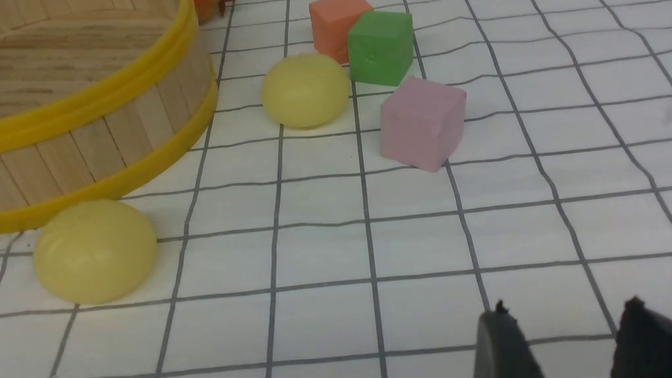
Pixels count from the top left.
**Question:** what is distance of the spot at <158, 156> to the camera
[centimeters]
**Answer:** about 34.8cm

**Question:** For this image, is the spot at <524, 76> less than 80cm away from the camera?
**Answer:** yep

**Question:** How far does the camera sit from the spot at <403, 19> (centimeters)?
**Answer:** about 38.4cm

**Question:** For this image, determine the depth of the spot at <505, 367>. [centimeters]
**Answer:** about 9.1cm

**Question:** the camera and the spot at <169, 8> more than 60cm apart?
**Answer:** nope

